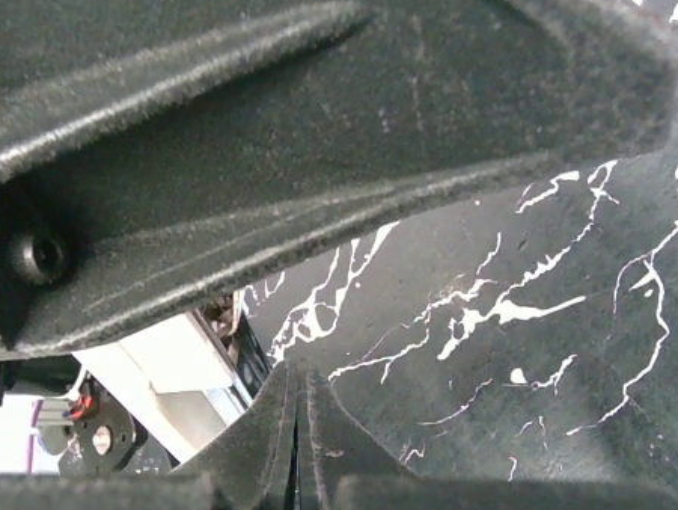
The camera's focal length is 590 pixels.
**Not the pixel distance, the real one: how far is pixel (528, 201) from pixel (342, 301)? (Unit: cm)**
It's about 10.1 centimeters.

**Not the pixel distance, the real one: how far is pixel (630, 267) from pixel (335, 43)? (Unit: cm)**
It's about 19.4 centimeters.

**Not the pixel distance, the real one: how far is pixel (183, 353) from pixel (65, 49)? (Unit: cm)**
It's about 6.7 centimeters.

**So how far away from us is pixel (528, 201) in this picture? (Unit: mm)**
248 millimeters or so.

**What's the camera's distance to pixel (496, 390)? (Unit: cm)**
23.8 centimeters.

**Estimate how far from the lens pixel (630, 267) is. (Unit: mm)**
Roughly 218 millimeters.

